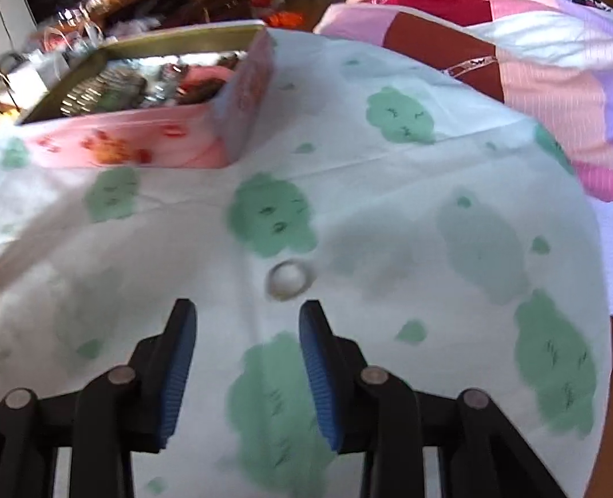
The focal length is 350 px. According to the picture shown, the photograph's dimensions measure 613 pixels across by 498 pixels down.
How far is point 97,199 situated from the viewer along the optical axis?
8.04 inches

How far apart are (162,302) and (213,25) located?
25.8 cm

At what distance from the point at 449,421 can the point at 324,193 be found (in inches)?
5.62

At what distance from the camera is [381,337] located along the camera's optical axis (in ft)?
0.46

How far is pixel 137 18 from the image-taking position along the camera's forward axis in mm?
1154

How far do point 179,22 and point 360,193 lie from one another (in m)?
1.57

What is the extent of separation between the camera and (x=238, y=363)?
140 mm

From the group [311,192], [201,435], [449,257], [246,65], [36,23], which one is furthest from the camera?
[36,23]

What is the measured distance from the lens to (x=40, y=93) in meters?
0.80

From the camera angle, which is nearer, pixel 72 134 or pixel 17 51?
pixel 72 134

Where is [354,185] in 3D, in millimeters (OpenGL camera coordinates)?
(27, 34, -192)

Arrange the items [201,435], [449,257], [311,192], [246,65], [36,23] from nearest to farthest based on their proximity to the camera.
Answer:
[201,435]
[449,257]
[311,192]
[246,65]
[36,23]

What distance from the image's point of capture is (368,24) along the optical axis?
17.33 inches

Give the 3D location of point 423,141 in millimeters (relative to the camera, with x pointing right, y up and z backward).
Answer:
(76, 66, -207)

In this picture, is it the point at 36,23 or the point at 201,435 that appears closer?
the point at 201,435

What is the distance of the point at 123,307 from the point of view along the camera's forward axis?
156 millimetres

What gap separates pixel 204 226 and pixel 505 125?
21.1cm

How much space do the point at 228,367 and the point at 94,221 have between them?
132 mm

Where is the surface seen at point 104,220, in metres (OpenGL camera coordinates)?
(-0.125, 0.017, -0.192)

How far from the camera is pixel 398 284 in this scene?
15.4 centimetres

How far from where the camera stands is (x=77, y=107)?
0.740ft

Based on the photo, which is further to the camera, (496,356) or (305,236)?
(305,236)
